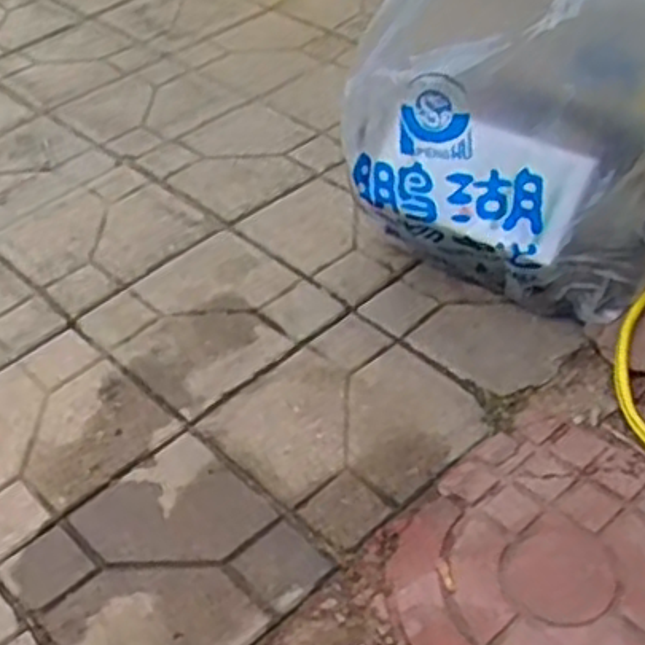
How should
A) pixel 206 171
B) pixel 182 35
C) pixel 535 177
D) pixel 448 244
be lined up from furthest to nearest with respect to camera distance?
pixel 182 35 > pixel 206 171 > pixel 448 244 > pixel 535 177

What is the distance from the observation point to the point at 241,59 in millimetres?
1566

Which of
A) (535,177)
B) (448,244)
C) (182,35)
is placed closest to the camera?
(535,177)

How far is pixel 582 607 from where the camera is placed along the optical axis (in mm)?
785

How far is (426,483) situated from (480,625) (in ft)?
0.513

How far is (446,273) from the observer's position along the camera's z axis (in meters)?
1.103

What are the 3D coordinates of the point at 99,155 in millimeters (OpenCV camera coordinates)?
(-321, -241, 1368)

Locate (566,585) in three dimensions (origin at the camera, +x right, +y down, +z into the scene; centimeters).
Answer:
(20.6, 22.3, 80.1)

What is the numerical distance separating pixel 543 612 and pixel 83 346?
0.582 meters

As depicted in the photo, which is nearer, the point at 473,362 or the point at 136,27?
the point at 473,362

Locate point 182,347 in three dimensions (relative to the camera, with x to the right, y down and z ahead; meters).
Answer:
(-0.157, 0.029, 1.060)

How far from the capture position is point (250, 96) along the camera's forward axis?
1481 mm

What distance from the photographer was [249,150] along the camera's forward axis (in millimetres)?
1352

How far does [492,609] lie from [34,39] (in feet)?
4.418

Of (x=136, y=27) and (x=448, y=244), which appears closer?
(x=448, y=244)

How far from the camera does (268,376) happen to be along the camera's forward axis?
39.92 inches

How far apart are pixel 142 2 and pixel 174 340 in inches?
36.79

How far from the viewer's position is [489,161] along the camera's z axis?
946mm

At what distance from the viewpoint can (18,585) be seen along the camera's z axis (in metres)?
0.859

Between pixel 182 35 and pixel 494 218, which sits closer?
pixel 494 218

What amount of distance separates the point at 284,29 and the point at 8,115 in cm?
47.9

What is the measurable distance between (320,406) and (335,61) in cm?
74.2

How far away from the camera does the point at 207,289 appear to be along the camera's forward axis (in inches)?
44.44
